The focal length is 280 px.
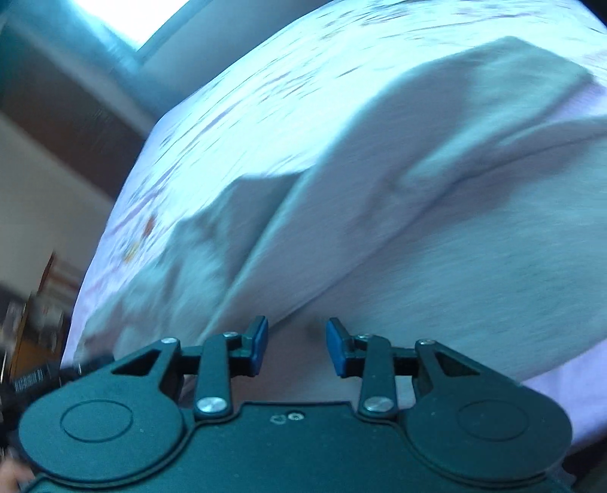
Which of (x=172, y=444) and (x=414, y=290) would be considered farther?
(x=414, y=290)

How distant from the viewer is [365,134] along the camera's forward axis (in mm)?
196

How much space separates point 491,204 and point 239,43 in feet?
5.640

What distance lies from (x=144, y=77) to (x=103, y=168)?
98.8 centimetres

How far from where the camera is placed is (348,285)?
0.182m

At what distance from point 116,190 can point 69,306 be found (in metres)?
1.107

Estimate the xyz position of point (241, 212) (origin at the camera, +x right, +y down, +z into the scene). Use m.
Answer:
(-0.051, -0.043, 0.260)

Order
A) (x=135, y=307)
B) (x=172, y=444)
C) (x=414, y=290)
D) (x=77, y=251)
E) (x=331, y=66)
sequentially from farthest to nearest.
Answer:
(x=77, y=251) → (x=331, y=66) → (x=135, y=307) → (x=414, y=290) → (x=172, y=444)

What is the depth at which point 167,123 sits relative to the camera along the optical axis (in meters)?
1.056

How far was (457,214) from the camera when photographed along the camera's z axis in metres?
0.159

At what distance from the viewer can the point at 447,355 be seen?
78 millimetres

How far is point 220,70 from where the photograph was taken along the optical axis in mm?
1406

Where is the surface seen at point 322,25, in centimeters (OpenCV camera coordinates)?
(7.2, -64.3, 58.5)

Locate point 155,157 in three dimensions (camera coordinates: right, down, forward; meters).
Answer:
(-0.466, -0.333, 0.816)

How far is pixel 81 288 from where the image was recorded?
668 millimetres

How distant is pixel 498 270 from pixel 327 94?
327 mm

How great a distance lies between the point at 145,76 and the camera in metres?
1.316

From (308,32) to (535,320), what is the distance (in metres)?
0.843

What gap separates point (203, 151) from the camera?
0.518 metres

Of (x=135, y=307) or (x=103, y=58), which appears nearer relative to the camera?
(x=135, y=307)

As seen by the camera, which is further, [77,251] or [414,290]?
[77,251]

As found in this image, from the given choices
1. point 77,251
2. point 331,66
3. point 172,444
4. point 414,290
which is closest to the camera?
point 172,444

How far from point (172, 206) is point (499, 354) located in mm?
520
